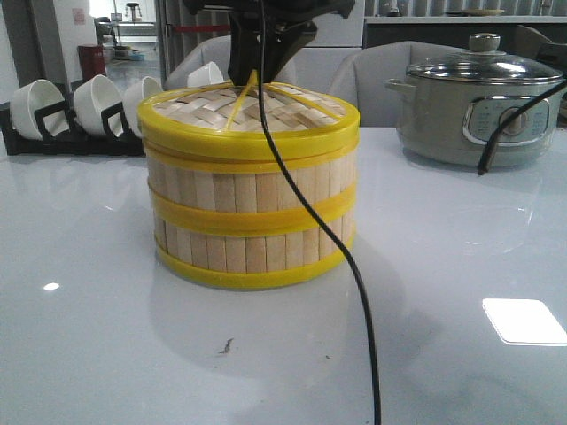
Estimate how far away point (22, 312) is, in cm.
37.5
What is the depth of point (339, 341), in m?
0.343
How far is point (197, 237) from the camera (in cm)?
39.2
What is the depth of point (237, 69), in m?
0.406
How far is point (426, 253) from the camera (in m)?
0.465
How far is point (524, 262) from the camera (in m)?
0.448
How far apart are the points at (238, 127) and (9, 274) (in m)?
0.278
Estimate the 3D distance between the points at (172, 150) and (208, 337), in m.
0.156
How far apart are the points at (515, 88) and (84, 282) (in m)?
0.612
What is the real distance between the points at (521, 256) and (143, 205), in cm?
45.8
